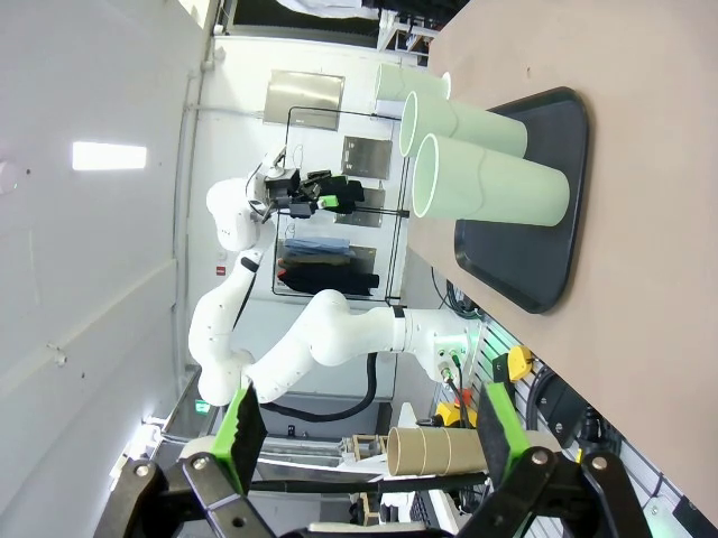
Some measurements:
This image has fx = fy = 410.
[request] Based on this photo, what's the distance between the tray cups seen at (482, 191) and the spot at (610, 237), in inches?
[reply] 5.2 in.
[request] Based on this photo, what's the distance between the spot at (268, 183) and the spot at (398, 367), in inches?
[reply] 154.6 in.
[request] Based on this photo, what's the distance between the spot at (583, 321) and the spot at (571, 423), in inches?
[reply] 10.2 in.
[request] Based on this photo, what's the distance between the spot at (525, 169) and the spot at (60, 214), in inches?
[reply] 100.0 in.
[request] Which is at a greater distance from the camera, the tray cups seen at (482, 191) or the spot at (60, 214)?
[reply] The spot at (60, 214).
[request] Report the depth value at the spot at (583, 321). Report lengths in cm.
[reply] 36.4 cm.
